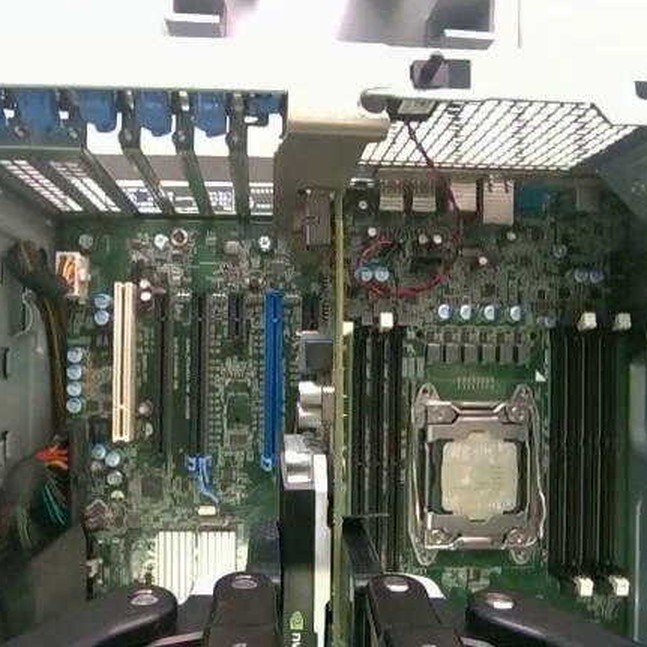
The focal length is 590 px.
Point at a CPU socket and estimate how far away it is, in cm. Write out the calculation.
Position in the image: (475, 451)
Opposite edges: (477, 403), (477, 548)
Apparent size = 548 − 403 = 145 px
True size ≈ 8.2 cm
Depth = focal length × true size ÷ apparent size = 590 × 8.2 ÷ 145 = 33.4 cm
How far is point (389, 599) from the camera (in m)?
0.10
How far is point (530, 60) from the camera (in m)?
0.19
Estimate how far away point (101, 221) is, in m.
0.33
